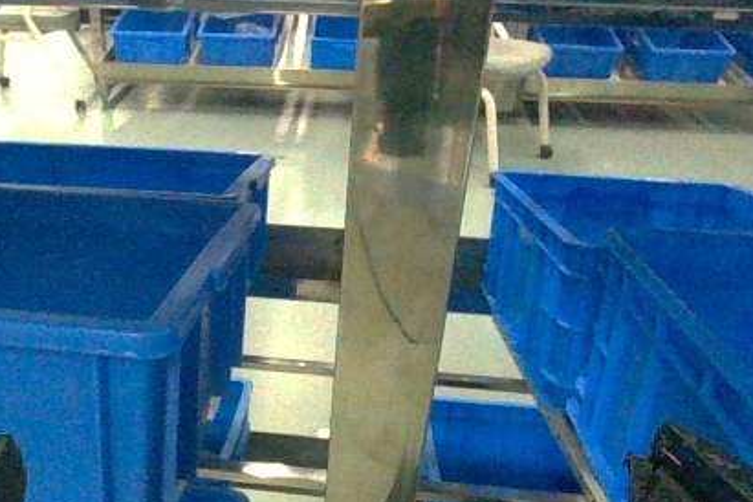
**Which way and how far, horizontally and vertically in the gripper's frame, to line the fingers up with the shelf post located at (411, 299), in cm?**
To center the shelf post located at (411, 299) on the tool axis, the gripper moves 4.2 centimetres right and 6.4 centimetres down.

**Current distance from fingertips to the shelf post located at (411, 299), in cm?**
Around 16.7 centimetres to the shelf post located at (411, 299).

